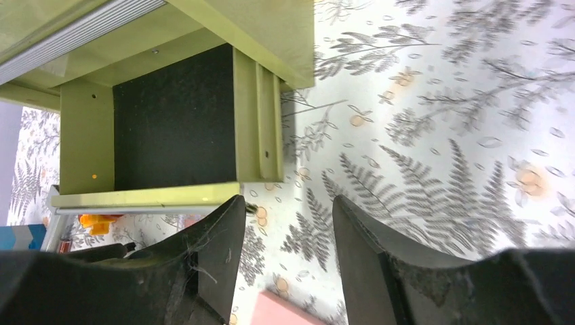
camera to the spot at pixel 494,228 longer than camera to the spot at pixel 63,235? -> No.
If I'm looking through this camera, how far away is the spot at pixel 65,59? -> 8.9 inches.
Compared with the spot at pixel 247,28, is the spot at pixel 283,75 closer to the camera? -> No.
